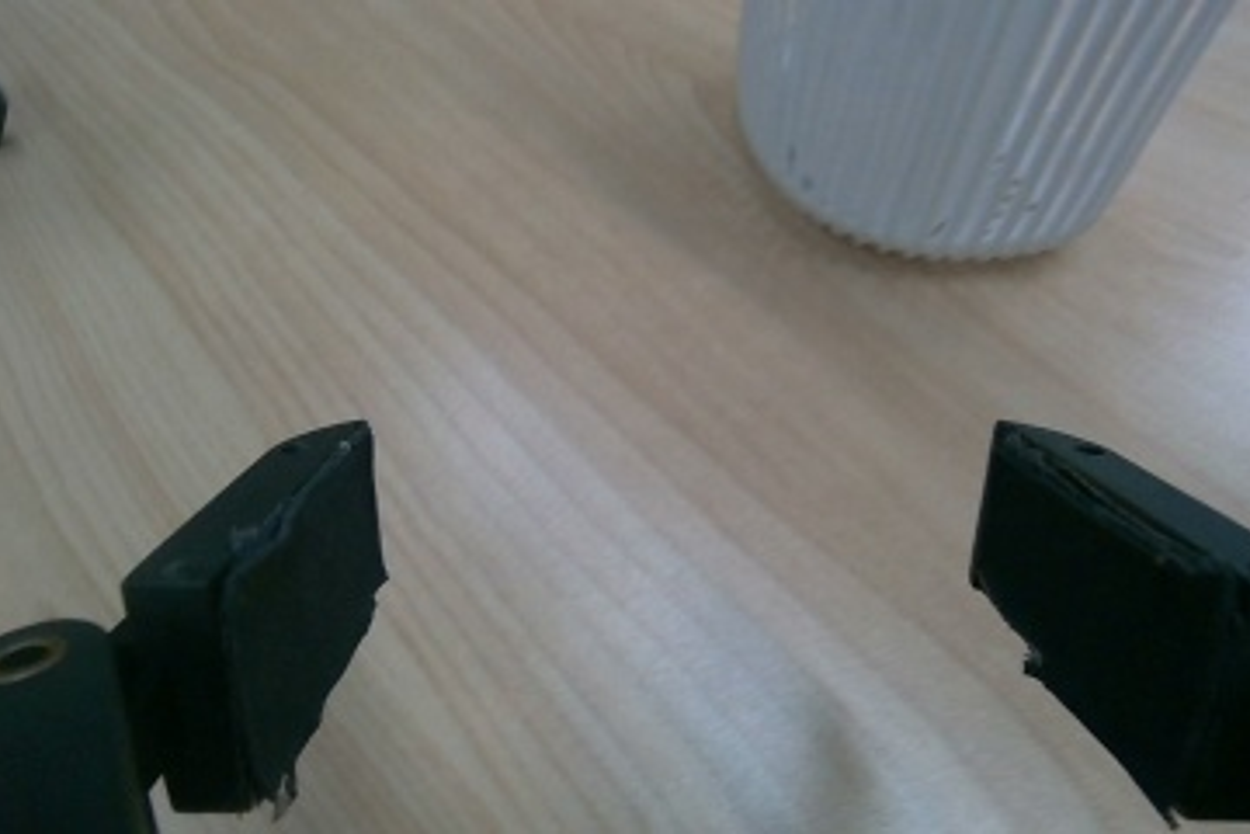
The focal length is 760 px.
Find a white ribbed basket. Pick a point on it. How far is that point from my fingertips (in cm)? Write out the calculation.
Where the fingertips would meet: at (669, 460), depth ≈ 11.2 cm
White ribbed basket: at (949, 116), depth ≈ 16.5 cm
Forward = object depth - fingertip depth = 16.5 - 11.2 = 5.3 cm
Right of the fingertips ≈ 6.6 cm
Down from the fingertips ≈ -7.2 cm
Straight-line distance = √(forward² + right² + down²) = √(5.3² + 6.6² + (-7.2)²) = 11.1 cm
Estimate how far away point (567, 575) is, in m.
0.16
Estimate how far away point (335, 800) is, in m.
0.14
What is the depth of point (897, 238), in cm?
19.5
